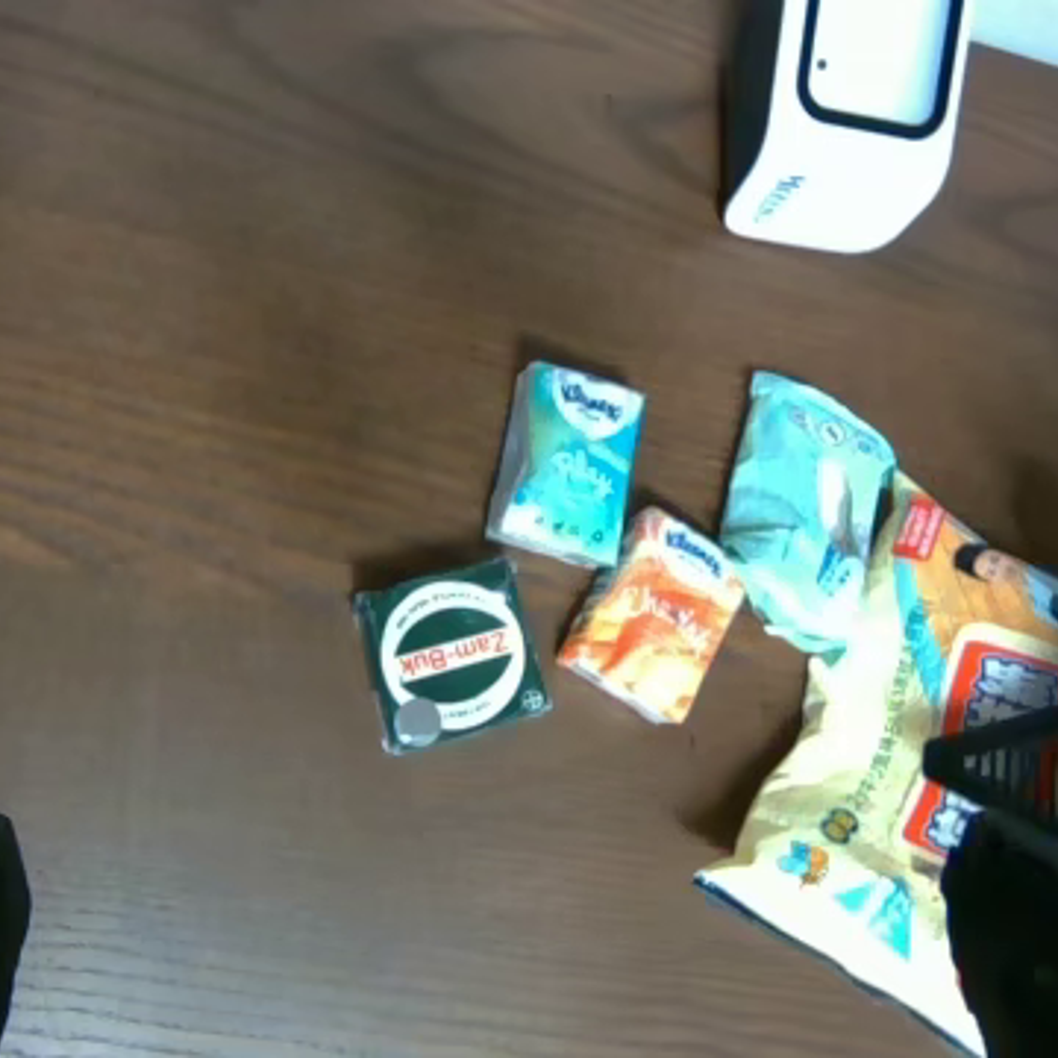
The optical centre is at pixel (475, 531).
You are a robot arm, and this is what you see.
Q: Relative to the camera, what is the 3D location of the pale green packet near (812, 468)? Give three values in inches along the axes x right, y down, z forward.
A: (5.5, -1.0, 15.8)
